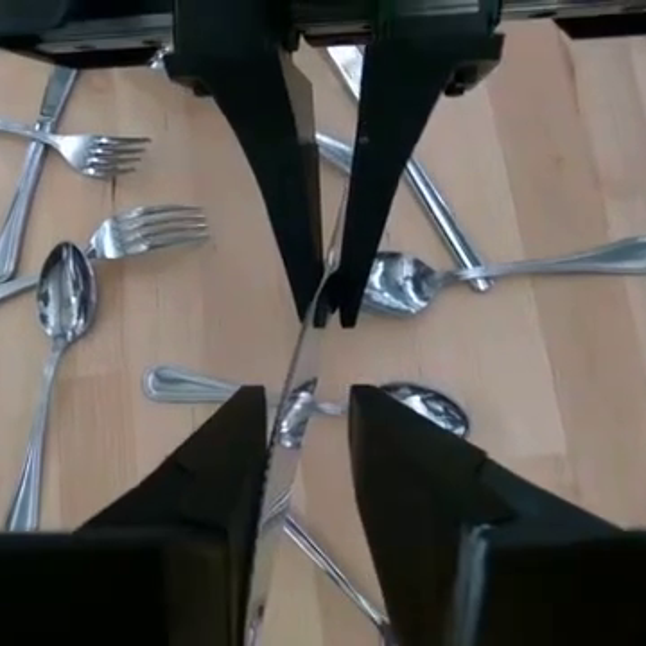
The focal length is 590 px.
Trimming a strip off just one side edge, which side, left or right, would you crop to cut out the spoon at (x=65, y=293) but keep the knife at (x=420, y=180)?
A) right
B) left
B) left
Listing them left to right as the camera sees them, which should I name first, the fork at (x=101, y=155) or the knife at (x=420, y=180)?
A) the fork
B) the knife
A) the fork
